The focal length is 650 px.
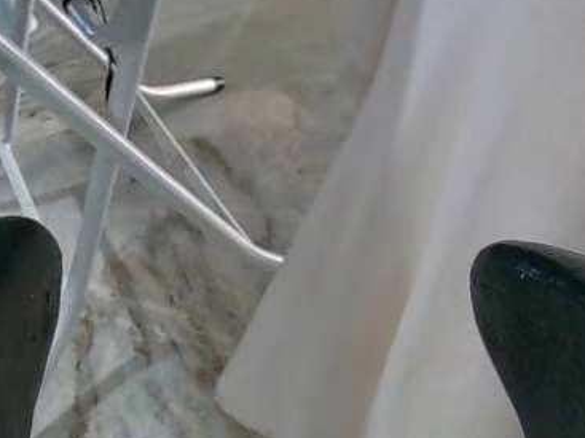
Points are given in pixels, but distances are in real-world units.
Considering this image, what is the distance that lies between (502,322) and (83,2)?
0.661m

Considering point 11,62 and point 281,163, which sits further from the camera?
point 281,163

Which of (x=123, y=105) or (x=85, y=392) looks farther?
(x=85, y=392)

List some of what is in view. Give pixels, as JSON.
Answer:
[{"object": "white folding legs", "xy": [98, 107]}]

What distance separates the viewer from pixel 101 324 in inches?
34.40

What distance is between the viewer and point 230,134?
1126 millimetres

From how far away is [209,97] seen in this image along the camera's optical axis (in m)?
1.196

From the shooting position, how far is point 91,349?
0.848 metres

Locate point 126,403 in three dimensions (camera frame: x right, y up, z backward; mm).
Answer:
(-209, -234, -801)

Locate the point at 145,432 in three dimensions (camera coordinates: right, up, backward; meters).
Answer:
(-0.179, -0.262, -0.776)

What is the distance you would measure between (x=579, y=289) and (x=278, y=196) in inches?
37.31

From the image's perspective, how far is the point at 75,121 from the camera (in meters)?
0.532

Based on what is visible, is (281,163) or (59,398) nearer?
(59,398)

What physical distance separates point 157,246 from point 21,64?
51.7 centimetres

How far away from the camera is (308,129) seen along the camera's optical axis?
113.1 cm

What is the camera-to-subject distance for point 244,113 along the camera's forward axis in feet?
3.825

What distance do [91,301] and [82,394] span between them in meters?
0.141

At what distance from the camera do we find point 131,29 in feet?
1.799
